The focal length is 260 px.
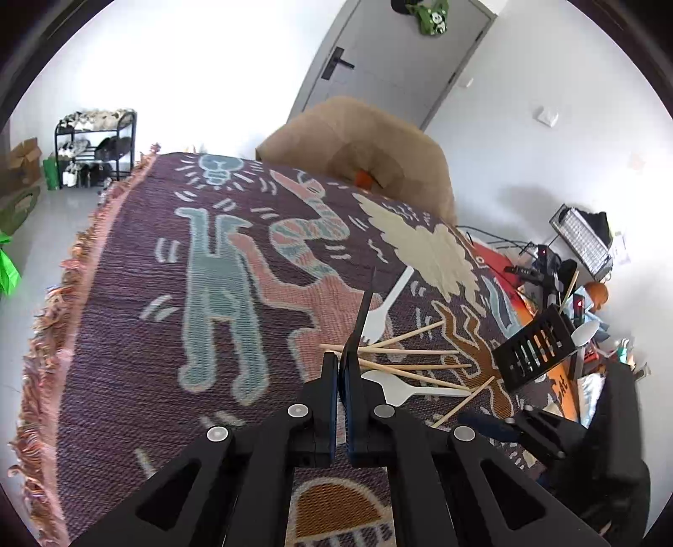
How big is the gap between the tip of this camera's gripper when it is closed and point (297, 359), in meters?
0.088

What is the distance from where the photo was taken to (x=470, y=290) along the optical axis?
1.371 ft

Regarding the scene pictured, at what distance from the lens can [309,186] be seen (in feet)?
1.355

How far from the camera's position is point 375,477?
16.3 centimetres

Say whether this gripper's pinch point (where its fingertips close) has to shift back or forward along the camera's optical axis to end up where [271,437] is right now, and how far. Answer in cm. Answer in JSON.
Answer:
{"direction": "back", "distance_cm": 6.4}

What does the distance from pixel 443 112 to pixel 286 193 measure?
5.186 feet

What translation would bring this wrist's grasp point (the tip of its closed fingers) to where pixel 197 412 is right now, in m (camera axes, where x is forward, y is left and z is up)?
(0.016, 0.097, -0.048)

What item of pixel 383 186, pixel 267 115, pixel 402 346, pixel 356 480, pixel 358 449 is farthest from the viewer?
pixel 267 115

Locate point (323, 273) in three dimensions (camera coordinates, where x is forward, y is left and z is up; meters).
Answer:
(0.287, 0.017, 0.021)

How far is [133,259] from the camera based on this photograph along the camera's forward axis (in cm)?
19.0

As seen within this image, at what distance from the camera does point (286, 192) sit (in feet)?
1.221

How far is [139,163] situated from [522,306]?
0.831 metres

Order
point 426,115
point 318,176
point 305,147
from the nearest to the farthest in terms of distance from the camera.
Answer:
point 318,176
point 305,147
point 426,115

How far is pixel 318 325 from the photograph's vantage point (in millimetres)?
241

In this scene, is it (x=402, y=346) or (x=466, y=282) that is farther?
(x=466, y=282)

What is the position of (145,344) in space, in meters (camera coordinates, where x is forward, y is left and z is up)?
(0.156, 0.148, -0.040)

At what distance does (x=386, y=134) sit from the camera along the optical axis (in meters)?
0.610

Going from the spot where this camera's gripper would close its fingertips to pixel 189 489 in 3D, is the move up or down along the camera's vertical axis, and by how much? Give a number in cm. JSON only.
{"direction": "down", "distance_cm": 2.0}

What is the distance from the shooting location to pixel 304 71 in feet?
3.510

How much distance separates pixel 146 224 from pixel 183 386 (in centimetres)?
18.8

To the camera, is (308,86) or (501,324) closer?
(501,324)

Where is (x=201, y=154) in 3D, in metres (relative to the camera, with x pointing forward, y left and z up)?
(0.357, 0.237, 0.239)

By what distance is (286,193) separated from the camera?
368mm

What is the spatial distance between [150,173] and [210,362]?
0.302m

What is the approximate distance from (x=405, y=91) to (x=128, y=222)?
5.625 feet

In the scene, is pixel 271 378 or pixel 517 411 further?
pixel 517 411

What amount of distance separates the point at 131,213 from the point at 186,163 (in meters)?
0.157
